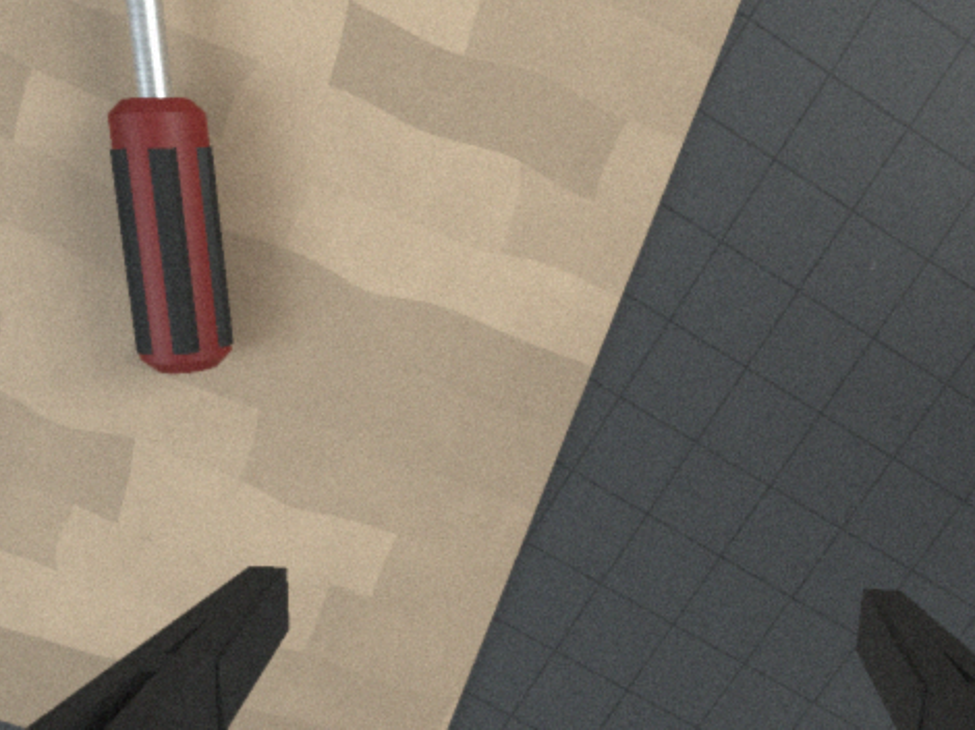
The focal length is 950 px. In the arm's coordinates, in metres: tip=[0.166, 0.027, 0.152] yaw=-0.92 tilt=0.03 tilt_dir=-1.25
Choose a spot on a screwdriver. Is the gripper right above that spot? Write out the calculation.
Screwdriver: pixel (166, 206)
Where the gripper would land: (568, 394)
Offset right in the image ≈ -0.084 m
Offset up in the image ≈ 0.044 m
Image right, in the arm's axes = (cos(yaw), sin(yaw)) = (cos(-0.92), sin(-0.92)) = (0.606, -0.796)
Image up, in the arm's axes = (-sin(yaw), cos(yaw)) = (0.796, 0.606)
Move = offset right × image right + offset up × image up = -0.084 × (0.606, -0.796) + 0.044 × (0.796, 0.606) = (-0.016, 0.094) m
Goal = tip + move = (0.166, 0.027) + (-0.016, 0.094) = (0.150, 0.121) m
Length of the move = √((-0.016)² + 0.094²) = 0.095 m
Lined up (within 0.02 m)? 0.095 ≥ 0.02, so no
